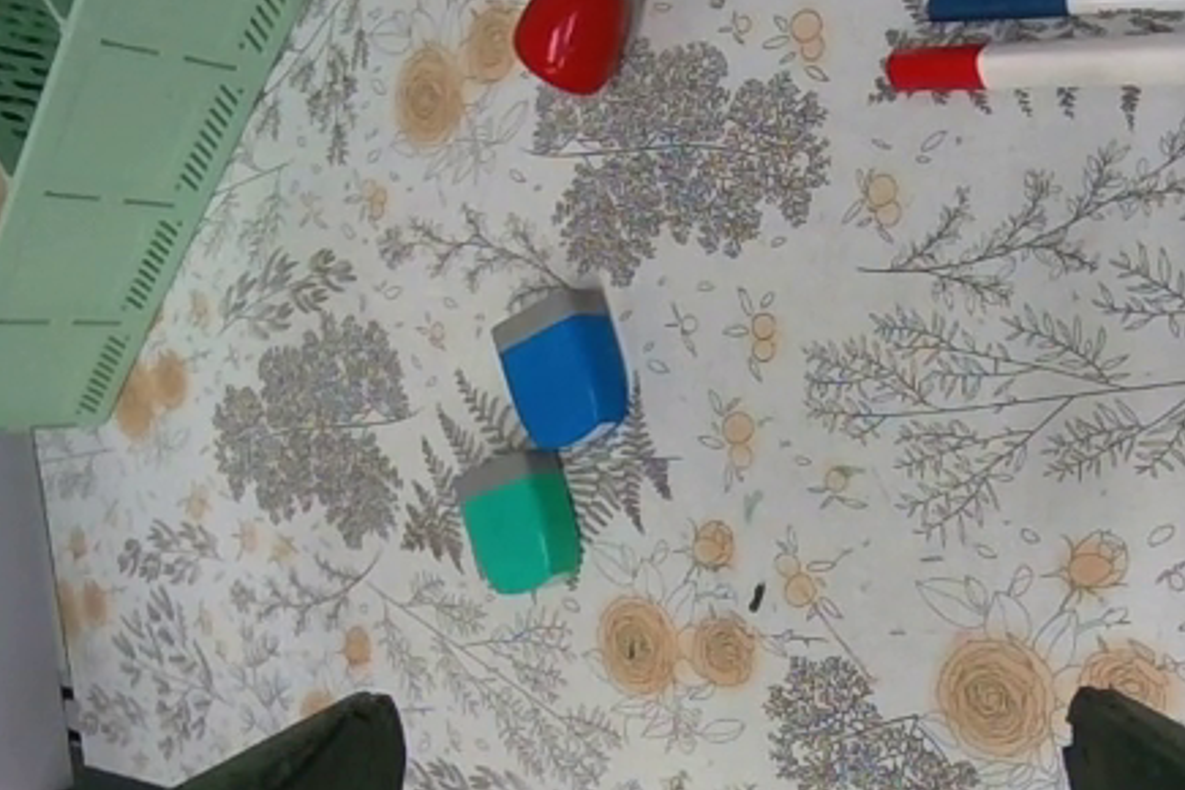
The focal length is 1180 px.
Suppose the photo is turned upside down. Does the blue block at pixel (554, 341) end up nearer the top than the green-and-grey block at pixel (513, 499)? no
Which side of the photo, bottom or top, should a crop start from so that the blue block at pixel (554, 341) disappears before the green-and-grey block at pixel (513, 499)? top
